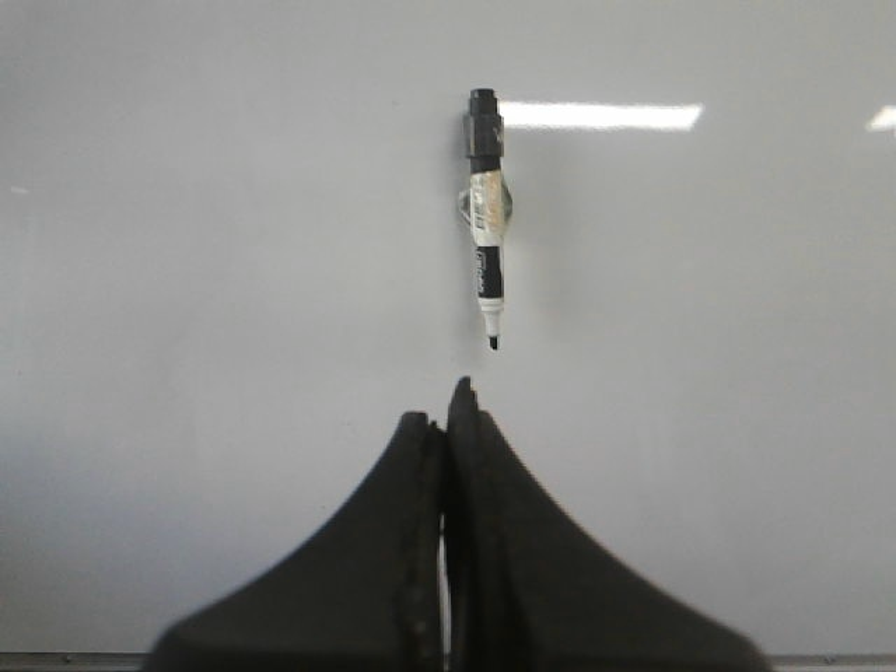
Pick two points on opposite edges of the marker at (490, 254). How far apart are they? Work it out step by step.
True size ≈ 13.6 cm
Edge pixels: (483, 88), (495, 348)
Apparent size = √((495 − 483)² + (348 − 88)²) = 260 px
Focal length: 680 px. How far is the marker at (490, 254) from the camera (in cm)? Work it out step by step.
Distance = focal length × true size / apparent size = 680 × 13.6 / 260 = 35.6 cm
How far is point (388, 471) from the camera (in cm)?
10.0
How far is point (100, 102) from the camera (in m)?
0.368
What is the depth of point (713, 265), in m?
0.389
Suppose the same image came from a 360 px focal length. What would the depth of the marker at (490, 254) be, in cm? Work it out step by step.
Distance = focal length × true size / apparent size = 360 × 13.6 / 260 = 18.8 cm
